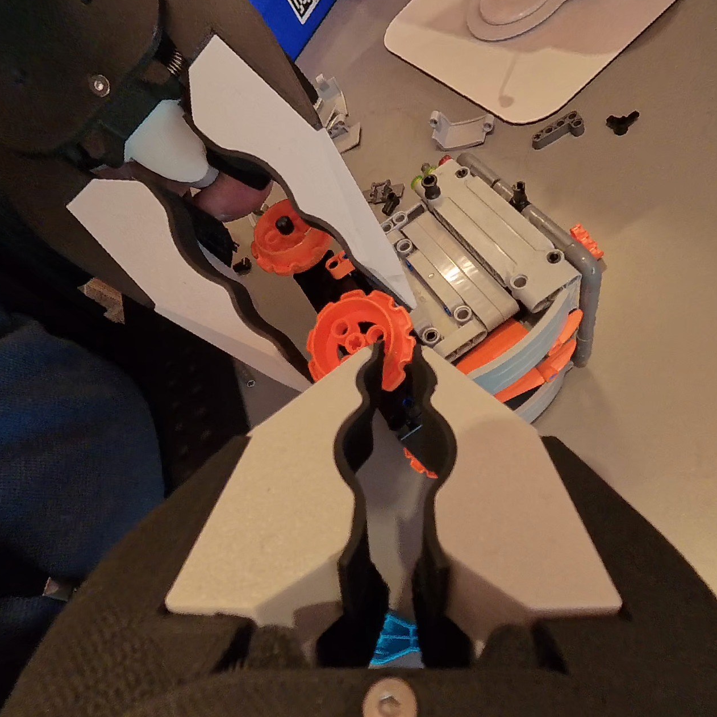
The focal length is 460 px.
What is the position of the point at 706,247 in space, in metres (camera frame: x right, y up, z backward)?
(0.190, 0.059, -0.236)

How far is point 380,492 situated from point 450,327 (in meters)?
0.132

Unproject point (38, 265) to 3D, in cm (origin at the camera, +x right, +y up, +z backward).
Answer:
(-22.0, 6.2, -34.9)

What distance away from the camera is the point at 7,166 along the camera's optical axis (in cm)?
16.1

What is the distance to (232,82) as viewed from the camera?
0.500 feet

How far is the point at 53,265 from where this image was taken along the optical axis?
358mm

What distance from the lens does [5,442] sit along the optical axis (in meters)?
0.243

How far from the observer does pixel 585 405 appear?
0.778 feet

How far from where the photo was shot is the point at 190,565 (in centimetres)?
6.9

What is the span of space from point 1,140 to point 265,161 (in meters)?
0.079

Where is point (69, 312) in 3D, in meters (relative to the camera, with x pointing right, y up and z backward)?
(-0.211, 0.031, -0.365)

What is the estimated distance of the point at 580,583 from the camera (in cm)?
6.1

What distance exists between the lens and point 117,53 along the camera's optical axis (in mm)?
151

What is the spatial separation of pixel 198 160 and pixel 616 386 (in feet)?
0.729

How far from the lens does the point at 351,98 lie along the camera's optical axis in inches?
17.75
